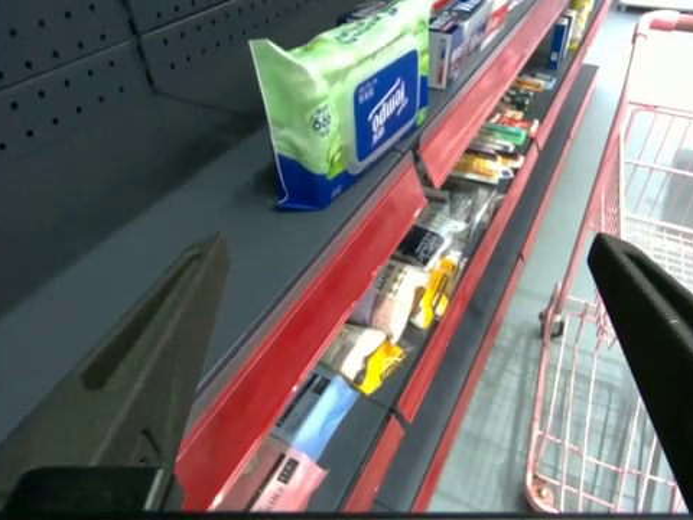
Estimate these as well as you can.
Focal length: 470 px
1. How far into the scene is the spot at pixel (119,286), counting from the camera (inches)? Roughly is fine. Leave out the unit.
12
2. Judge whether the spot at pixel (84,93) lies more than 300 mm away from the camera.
yes
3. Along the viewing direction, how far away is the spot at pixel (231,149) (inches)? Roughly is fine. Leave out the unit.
17
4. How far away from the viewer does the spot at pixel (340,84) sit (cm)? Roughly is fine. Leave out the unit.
31
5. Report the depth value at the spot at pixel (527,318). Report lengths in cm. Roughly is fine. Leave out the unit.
143
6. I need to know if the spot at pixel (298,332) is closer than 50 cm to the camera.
yes
